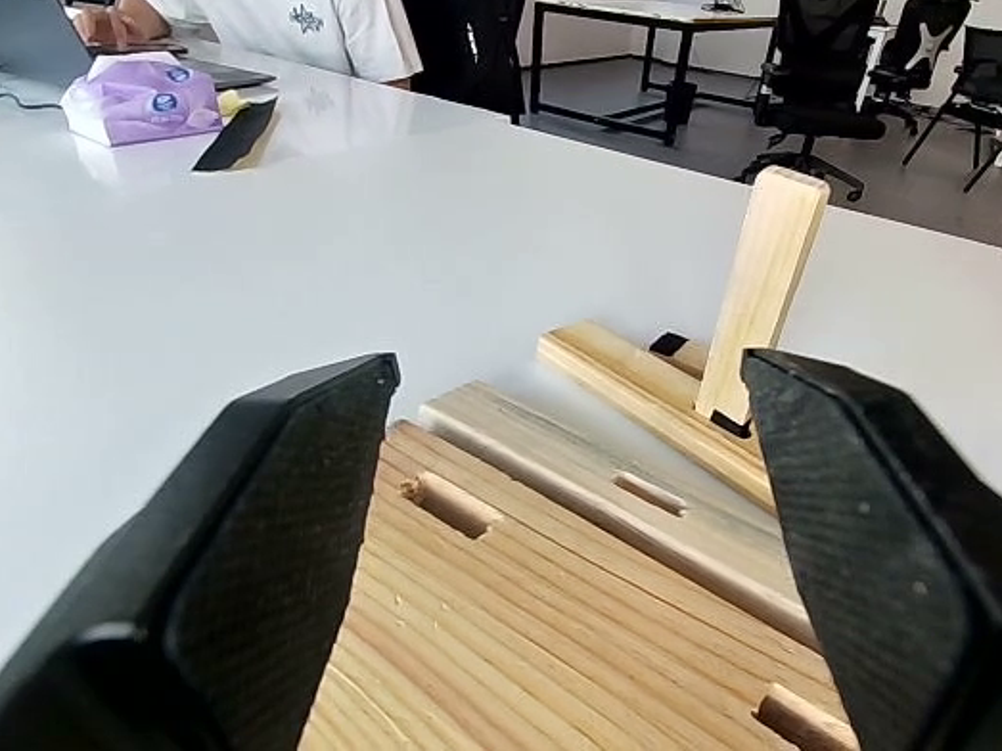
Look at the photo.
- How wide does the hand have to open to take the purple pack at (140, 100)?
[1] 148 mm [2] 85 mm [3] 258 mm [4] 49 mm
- [2]
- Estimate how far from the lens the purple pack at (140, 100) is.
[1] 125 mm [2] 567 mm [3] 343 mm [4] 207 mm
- [2]
